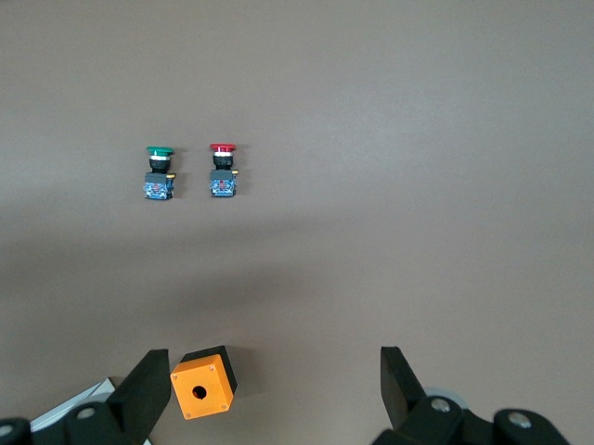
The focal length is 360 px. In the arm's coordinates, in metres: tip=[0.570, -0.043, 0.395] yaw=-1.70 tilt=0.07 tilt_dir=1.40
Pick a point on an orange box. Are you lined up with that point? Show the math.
Orange box: pixel (202, 383)
Spot straight below the gripper: (308, 233)
Error right in the picture ≈ -0.159 m
Error up in the picture ≈ -0.220 m
Picture right, in the arm's axes = (cos(yaw), sin(yaw)) = (cos(-1.70), sin(-1.70)) = (-0.129, -0.992)
Picture up, in the arm's axes = (-sin(yaw), cos(yaw)) = (0.992, -0.129)
Move = error right * picture right + error up * picture up = -0.159 * (-0.129, -0.992) + (-0.220) * (0.992, -0.129) = (-0.198, 0.186) m
Target = tip + move = (0.570, -0.043) + (-0.198, 0.186) = (0.372, 0.143) m
Length of the move = sqrt((-0.198)^2 + 0.186^2) = 0.272 m
Lined up (within 0.02 m)? 0.272 >= 0.02, so no
